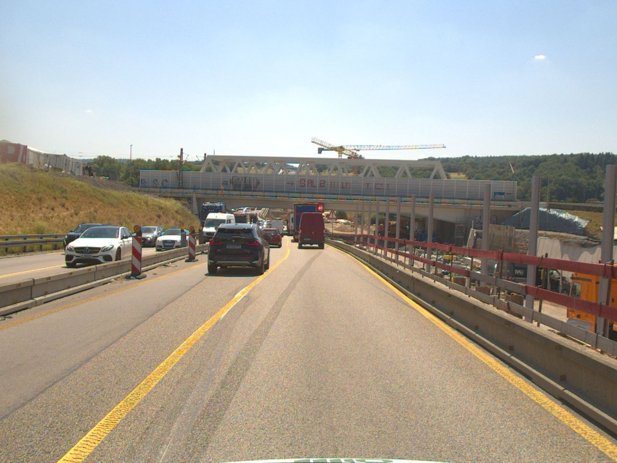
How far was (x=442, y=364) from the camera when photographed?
7.17 metres

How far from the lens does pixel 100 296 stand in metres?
13.3

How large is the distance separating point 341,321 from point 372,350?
242 centimetres

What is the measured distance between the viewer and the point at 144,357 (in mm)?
7269

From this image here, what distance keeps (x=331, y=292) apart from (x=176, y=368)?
832 centimetres

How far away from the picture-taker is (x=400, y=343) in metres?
8.43

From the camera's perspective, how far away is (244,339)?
28.1ft

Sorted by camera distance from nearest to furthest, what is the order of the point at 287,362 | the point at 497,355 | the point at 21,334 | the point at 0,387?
the point at 0,387
the point at 287,362
the point at 497,355
the point at 21,334

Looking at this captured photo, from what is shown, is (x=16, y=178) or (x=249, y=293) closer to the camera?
(x=249, y=293)

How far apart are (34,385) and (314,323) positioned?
4949 millimetres

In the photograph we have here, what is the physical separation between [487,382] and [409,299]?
7194 mm

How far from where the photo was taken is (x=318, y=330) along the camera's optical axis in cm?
931

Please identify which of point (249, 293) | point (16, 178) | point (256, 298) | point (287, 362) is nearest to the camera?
point (287, 362)

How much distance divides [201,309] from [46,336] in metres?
3.38

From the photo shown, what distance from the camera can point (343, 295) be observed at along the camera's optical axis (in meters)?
14.3

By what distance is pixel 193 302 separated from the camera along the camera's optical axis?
41.1 ft

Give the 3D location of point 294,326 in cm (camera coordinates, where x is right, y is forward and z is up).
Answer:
(-22, 963, -140)

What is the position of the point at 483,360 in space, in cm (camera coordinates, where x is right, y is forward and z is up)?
(210, 746, -147)

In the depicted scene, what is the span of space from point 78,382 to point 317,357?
2.72 meters

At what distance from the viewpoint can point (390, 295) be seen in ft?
47.1

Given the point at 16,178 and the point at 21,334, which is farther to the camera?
the point at 16,178

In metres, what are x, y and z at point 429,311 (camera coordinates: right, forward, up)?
(2.25, 11.62, -1.42)

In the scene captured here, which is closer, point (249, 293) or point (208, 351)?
point (208, 351)
